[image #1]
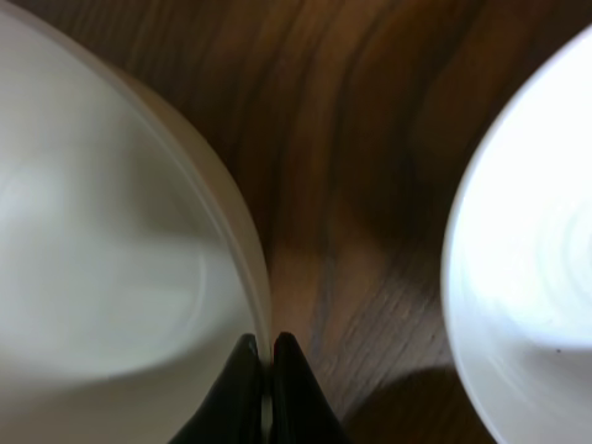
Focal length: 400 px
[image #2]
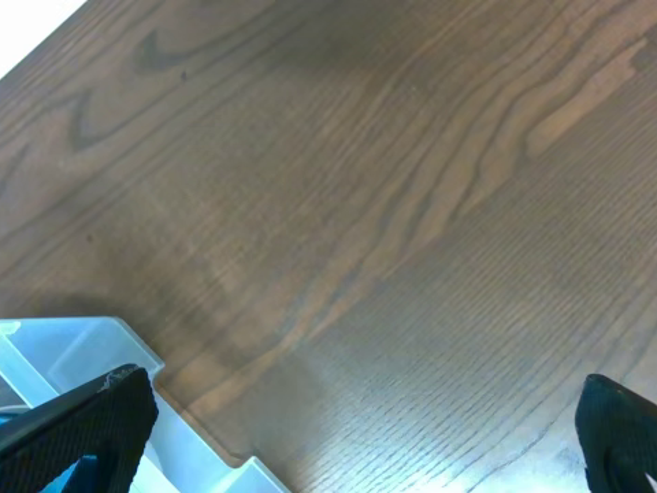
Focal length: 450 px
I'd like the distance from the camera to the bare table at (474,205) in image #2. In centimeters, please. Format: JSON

{"answer_cm": 33.2}

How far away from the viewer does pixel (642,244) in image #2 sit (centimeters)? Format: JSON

{"answer_cm": 30.8}

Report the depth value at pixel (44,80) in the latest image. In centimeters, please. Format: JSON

{"answer_cm": 40.6}

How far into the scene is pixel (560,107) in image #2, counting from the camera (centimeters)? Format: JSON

{"answer_cm": 32.2}

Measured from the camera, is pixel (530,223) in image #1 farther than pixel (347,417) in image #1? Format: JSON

{"answer": false}

